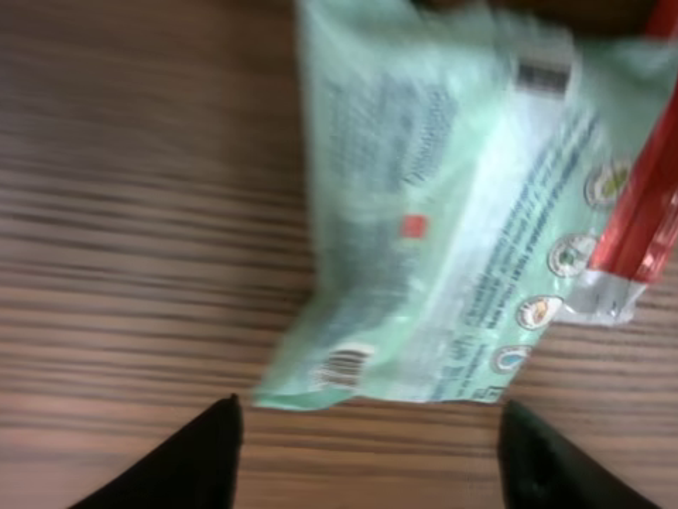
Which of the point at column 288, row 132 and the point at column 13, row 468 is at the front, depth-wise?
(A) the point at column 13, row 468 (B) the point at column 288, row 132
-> B
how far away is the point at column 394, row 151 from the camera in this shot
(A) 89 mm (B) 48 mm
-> A
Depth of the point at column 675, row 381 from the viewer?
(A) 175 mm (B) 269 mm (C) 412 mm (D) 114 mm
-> A
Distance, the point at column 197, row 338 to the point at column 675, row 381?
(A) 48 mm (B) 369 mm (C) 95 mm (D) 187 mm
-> D
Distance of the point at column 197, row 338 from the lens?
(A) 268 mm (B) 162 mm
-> B
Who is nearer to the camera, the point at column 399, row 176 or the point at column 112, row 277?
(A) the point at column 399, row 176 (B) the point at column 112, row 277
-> A
